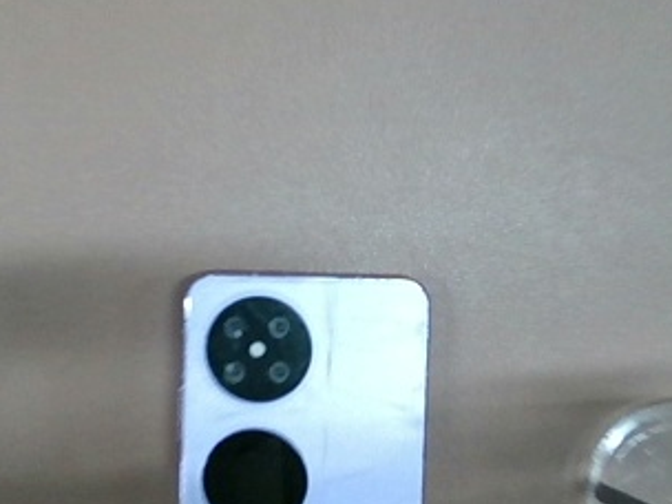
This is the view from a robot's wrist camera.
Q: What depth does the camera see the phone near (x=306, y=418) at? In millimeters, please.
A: Looks like 269mm.
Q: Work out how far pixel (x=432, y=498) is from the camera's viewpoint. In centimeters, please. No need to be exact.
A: Close to 28cm.
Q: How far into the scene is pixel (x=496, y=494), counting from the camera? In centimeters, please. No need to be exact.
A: Approximately 29cm.
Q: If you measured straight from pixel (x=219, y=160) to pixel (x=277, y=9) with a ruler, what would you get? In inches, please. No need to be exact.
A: approx 2in
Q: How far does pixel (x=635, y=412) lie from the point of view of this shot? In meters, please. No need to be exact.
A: Depth: 0.29m.
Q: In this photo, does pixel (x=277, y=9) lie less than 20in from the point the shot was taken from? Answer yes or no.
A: yes
